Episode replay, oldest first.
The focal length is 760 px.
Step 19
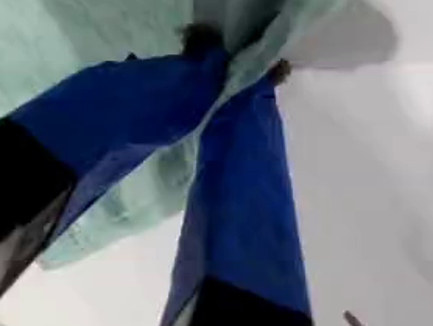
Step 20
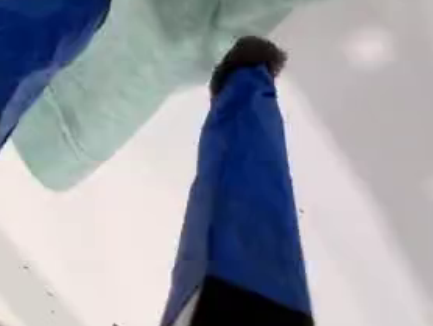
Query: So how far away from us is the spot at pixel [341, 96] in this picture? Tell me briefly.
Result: It's 18.2 cm away.
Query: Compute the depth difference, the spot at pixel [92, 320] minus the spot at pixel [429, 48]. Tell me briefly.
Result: Around 13.2 cm deeper.
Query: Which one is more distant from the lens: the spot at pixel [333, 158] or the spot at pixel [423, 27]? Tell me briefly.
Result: I think the spot at pixel [333, 158].
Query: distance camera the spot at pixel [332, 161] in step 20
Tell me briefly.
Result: About 19.4 cm.
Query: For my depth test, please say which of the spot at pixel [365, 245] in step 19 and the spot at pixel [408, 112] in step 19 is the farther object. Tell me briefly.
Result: The spot at pixel [365, 245] in step 19 is further.
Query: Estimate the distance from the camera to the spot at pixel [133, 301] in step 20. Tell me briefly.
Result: Depth: 27.8 cm.
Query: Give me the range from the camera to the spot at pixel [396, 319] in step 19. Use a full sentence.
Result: The spot at pixel [396, 319] in step 19 sits about 17.0 cm away.
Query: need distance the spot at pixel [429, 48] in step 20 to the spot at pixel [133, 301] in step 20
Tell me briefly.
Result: Around 15.5 cm.
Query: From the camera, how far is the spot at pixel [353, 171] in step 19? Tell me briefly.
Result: It's 15.0 cm away.
